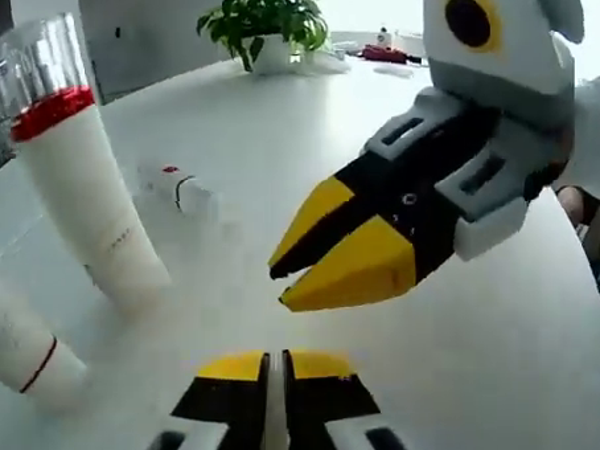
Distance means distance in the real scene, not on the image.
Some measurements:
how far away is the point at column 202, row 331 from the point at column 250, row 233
That's roughly 3.2 inches.
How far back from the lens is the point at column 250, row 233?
Approximately 7.7 inches.
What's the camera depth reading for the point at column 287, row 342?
It's 5.2 inches away.
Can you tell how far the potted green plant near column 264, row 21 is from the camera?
It's 24.6 inches away.
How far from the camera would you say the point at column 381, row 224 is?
About 3.7 inches from the camera.
